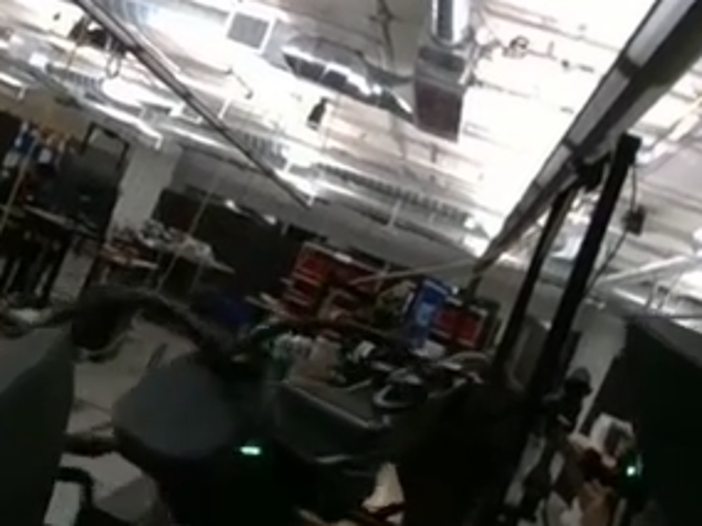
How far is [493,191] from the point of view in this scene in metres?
5.854

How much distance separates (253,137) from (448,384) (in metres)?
5.356

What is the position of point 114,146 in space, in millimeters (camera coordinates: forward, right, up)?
(5622, -1714, 842)

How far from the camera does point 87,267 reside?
5545 mm

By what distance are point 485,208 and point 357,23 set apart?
1.638 m

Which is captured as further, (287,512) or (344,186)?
(344,186)

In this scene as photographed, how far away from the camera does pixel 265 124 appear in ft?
19.037

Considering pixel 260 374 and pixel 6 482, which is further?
pixel 260 374

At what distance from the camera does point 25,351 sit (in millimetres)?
91

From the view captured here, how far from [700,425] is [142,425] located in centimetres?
30.4

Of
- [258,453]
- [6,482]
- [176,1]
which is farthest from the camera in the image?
[176,1]

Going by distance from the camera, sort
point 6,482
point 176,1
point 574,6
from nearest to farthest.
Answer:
point 6,482 → point 574,6 → point 176,1

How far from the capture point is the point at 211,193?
575.7cm

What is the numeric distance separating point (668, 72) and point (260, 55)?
338.9cm

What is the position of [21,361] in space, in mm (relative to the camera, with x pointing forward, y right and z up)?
(88, -38, -11)

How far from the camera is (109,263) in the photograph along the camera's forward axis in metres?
5.576

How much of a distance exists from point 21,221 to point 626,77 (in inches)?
166.25

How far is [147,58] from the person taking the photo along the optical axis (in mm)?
5545

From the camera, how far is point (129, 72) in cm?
563.3

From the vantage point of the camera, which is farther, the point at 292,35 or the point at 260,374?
the point at 292,35

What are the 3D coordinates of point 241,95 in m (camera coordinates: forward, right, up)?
(5.757, -0.811, 1.229)

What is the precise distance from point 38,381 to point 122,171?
5.821m

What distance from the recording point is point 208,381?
1.256 feet
